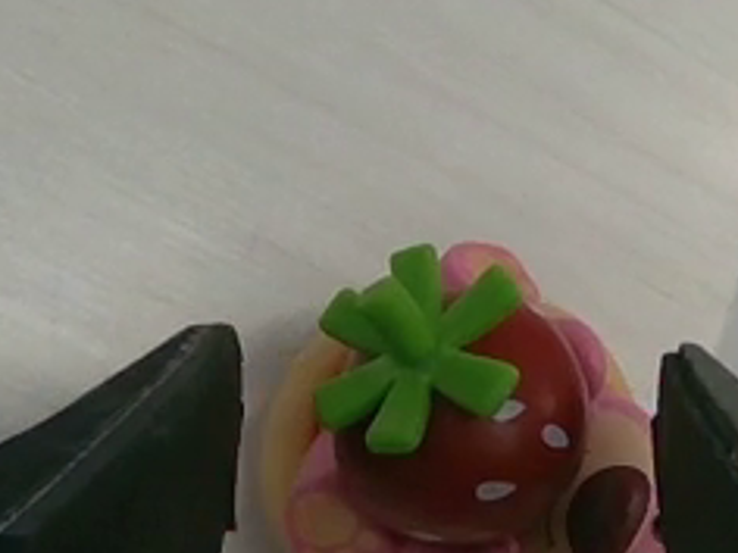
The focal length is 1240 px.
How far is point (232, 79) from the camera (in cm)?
18.7
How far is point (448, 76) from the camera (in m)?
0.20
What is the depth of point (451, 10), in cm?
20.3
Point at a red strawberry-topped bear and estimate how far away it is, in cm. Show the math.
Location: (461, 413)
Opposite edges: (317, 395), (586, 395)
Size in the image = 586 - 317 = 269 px
True size ~ 3.2 cm
Distance from the camera = focal length * true size / size in the image = 1240 * 3.2 / 269 = 14.8 cm
